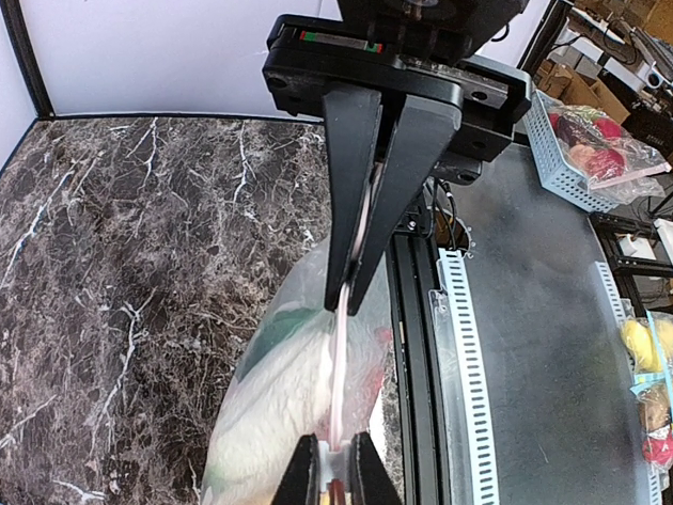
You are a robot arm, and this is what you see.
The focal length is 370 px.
(1) please estimate depth for the point at column 568, row 315
Solution: about 52.8 centimeters
(2) Give me the range from the camera to the point at column 351, row 104.
Solution: about 11.5 centimeters
(3) Find the depth of the point at column 402, row 472.
Solution: about 36.7 centimeters
(4) Which one is closer up, the point at column 428, row 58 or the point at column 437, row 219?
Solution: the point at column 428, row 58
(5) How far does the camera sit from the point at column 500, row 70?
Solution: about 11.1 centimeters
